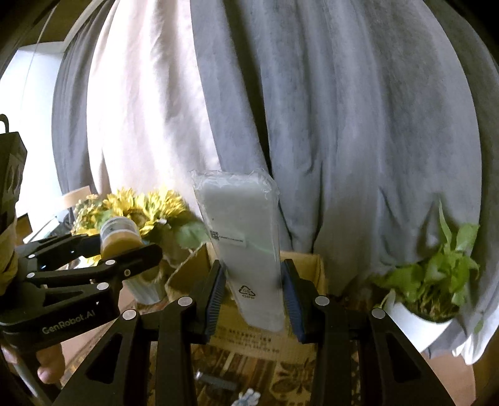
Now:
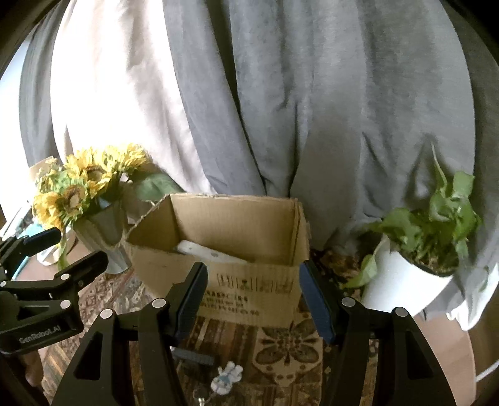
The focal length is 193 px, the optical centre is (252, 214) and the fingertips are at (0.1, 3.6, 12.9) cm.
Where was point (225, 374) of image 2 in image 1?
[244, 398]
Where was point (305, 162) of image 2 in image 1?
[328, 217]
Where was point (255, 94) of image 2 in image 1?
[285, 160]
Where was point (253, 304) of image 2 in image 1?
[275, 343]
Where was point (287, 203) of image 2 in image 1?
[310, 259]
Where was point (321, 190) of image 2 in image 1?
[341, 242]
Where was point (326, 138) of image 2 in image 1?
[347, 197]
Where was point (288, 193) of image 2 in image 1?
[311, 248]
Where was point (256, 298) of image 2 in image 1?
[278, 339]
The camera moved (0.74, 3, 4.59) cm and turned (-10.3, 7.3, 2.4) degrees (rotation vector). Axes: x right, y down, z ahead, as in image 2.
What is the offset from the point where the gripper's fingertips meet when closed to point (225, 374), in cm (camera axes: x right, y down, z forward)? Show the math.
In image 1: (244, 398)
Lens distortion: too large to triangulate
Estimated depth ≈ 17.9 cm
Right of the camera ≈ -3.4 cm
Down from the camera ≈ 20.1 cm
Offset = (right, down, depth) − fingertips = (-3.4, 20.1, 17.9) − (0.1, 3.6, 12.9) = (-3.5, 16.5, 5.0) cm
Would the fingertips close on that exact spot? no
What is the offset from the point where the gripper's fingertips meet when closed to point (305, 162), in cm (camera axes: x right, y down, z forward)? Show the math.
In image 1: (328, 217)
Lens distortion: too large to triangulate
Estimated depth ≈ 25.6 cm
Right of the camera ≈ 7.4 cm
Down from the camera ≈ -7.3 cm
Offset = (right, down, depth) − fingertips = (7.4, -7.3, 25.6) − (0.1, 3.6, 12.9) = (7.3, -10.9, 12.7) cm
Would the fingertips close on that exact spot? no
